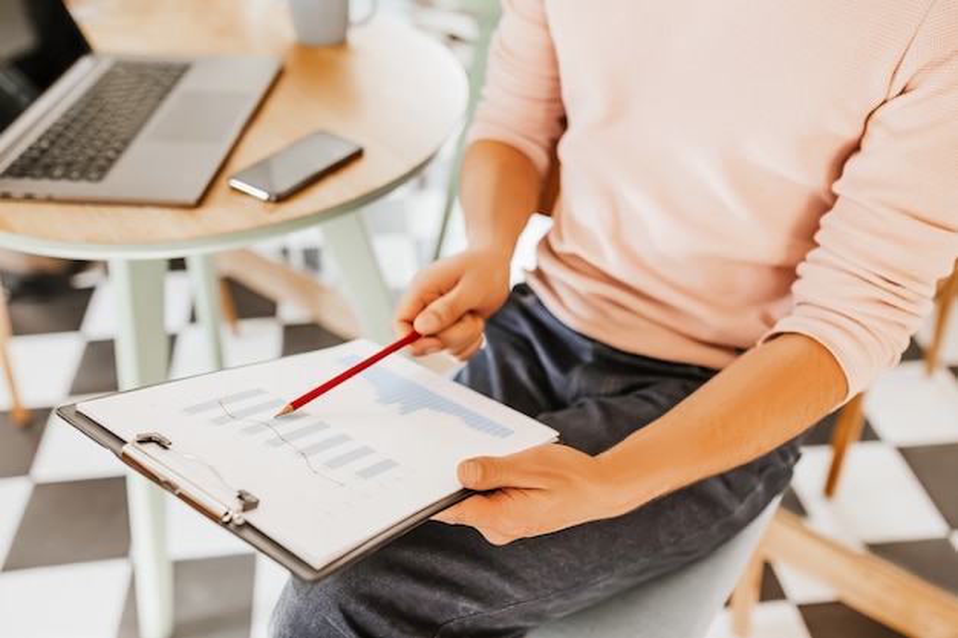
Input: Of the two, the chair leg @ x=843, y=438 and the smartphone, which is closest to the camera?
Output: the smartphone
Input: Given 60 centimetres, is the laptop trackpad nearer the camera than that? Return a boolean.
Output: false
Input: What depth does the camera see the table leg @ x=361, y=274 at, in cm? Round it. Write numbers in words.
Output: one hundred forty-seven centimetres
